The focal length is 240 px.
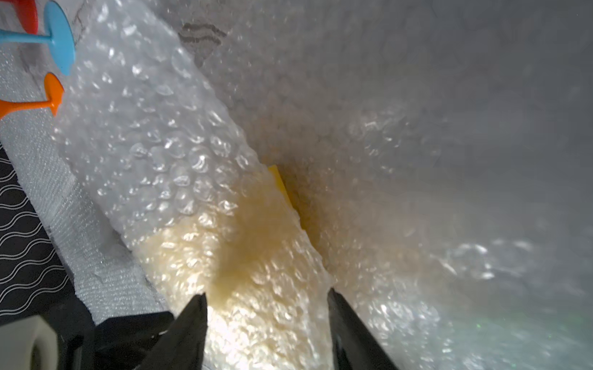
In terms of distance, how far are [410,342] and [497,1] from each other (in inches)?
6.51

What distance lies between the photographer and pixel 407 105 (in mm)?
119

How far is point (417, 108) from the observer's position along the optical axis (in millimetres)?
117

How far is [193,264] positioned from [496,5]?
16.3cm

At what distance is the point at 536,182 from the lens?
108 mm

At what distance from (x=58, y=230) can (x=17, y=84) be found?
29.4 centimetres

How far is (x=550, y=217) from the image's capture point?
110mm

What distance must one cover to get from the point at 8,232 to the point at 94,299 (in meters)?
0.357

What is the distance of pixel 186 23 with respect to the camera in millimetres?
160

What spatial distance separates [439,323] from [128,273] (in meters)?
0.403

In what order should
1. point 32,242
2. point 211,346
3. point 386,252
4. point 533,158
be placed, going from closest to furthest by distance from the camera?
point 533,158 < point 211,346 < point 386,252 < point 32,242

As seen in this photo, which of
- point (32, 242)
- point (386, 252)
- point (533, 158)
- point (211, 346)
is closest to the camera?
point (533, 158)

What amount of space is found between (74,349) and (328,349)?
16.8 cm

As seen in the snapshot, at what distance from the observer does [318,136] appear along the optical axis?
0.471 feet

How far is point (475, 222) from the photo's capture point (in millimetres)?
123

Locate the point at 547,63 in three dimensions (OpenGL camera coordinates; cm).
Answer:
(8.9, 4.1, -9.6)

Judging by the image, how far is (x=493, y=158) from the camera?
112 millimetres

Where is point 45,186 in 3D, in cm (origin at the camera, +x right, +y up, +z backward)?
(-51.9, -0.4, -44.6)

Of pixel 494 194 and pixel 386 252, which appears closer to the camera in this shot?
pixel 494 194

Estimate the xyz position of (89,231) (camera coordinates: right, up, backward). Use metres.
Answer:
(-0.361, -0.077, -0.390)

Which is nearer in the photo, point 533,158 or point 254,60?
point 533,158

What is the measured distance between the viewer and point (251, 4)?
13.5cm
